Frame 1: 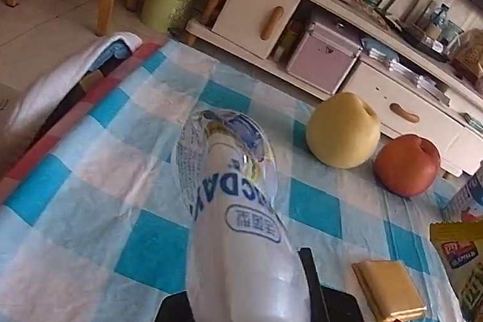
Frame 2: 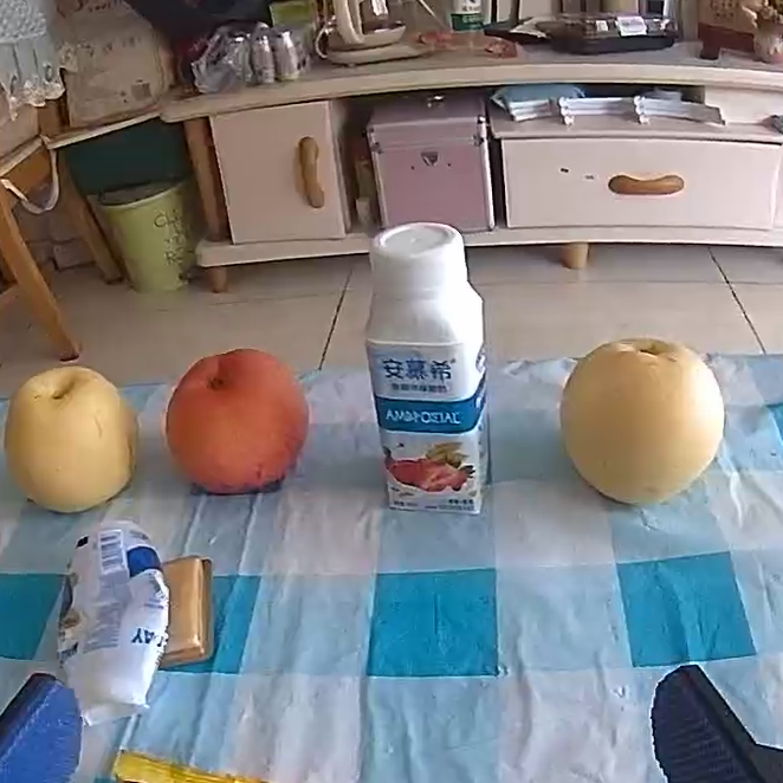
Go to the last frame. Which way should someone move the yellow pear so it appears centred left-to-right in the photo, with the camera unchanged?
right
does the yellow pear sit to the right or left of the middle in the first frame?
right
